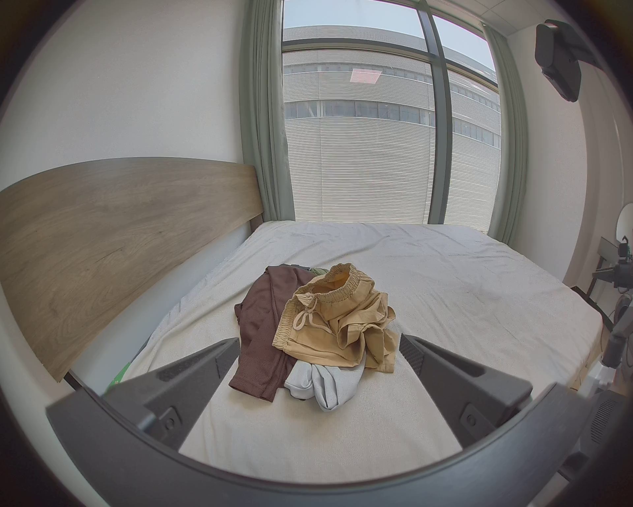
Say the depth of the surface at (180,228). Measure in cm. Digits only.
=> 52.5
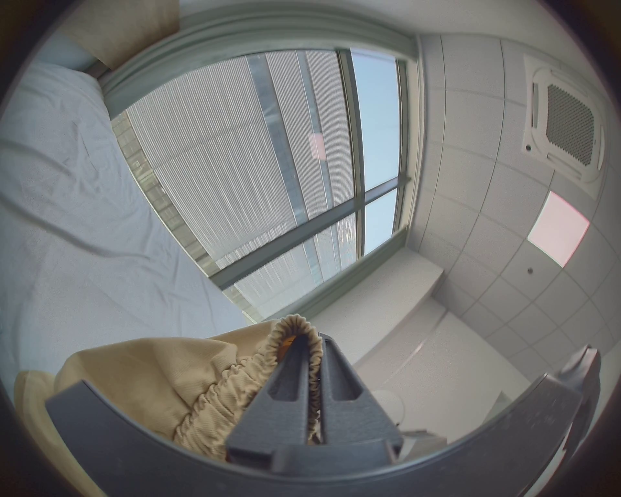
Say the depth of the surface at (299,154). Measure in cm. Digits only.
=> 118.9
